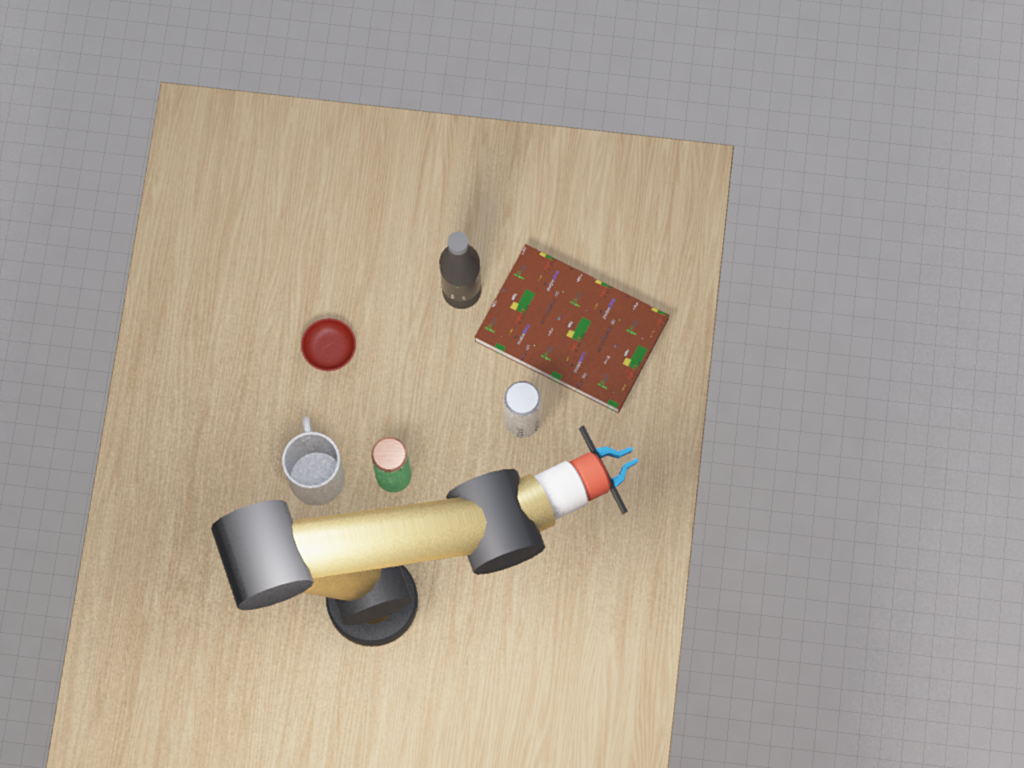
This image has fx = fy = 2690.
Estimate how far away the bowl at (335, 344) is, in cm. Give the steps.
True size ≈ 8.1 cm
Endpoints: (301, 344), (355, 344)
Size in the image = 355 - 301 = 54 px
Depth = focal length · true size / size in the image = 2690 · 8.1 / 54 = 403.5 cm
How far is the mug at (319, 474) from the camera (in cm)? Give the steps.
True size ≈ 10.5 cm
Endpoints: (288, 443), (338, 493)
Size in the image = √((338 - 288)² + (493 - 443)²) = 71 px
Depth = focal length · true size / size in the image = 2690 · 10.5 / 71 = 397.8 cm
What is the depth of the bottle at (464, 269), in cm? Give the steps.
True size ≈ 5.7 cm
Endpoints: (440, 272), (479, 268)
Size in the image = √((479 - 440)² + (272 - 268)²) = 39 px
Depth = focal length · true size / size in the image = 2690 · 5.7 / 39 = 393.2 cm
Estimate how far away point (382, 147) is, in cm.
415.3
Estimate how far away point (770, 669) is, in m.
4.635
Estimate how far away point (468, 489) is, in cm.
357.2
